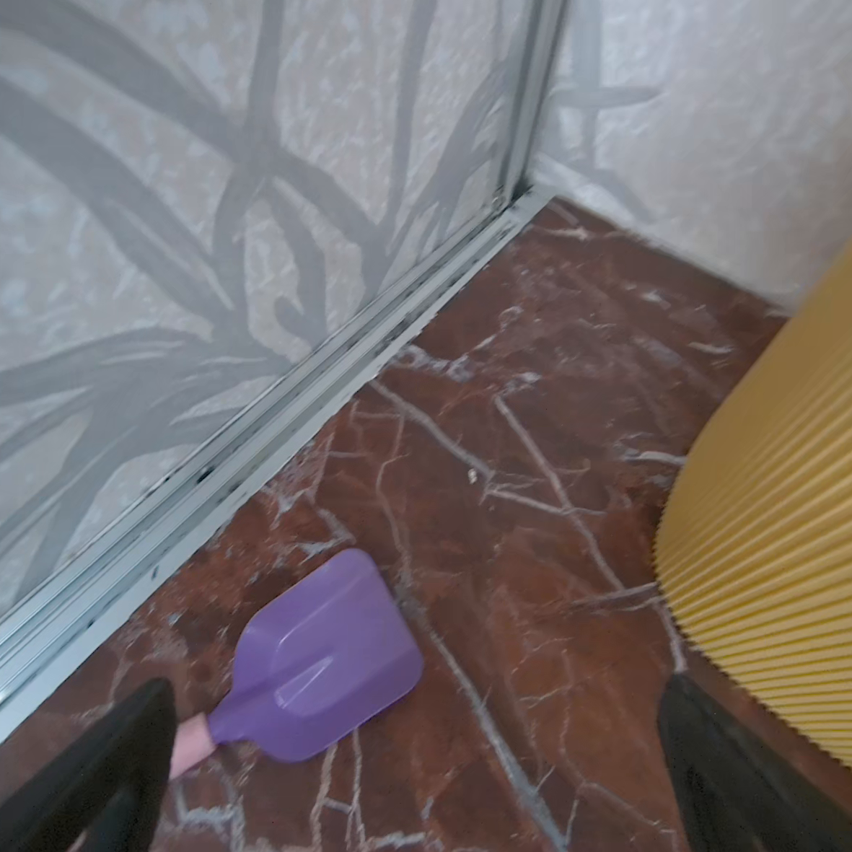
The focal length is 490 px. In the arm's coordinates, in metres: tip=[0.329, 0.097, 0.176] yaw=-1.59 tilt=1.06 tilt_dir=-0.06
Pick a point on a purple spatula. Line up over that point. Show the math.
Purple spatula: pixel (327, 659)
Where the gripper would land: (384, 755)
Gap right in the picture ≈ -0.029 m
Gap up in the picture ≈ 0.036 m
Picture right, in the arm's axes = (cos(yaw), sin(yaw)) = (cos(-1.59), sin(-1.59)) = (-0.019, -1.000)
Picture up, in the arm's axes = (-sin(yaw), cos(yaw)) = (1.000, -0.019)
Move = gap right × picture right + gap up × picture up = -0.029 × (-0.019, -1.000) + 0.036 × (1.000, -0.019) = (0.037, 0.028) m
Goal = tip + move = (0.329, 0.097) + (0.037, 0.028) = (0.366, 0.125) m
Distance to move = √(0.037² + 0.028²) = 0.046 m
Already lined up (within 0.02 m)? 0.046 ≥ 0.02, so no
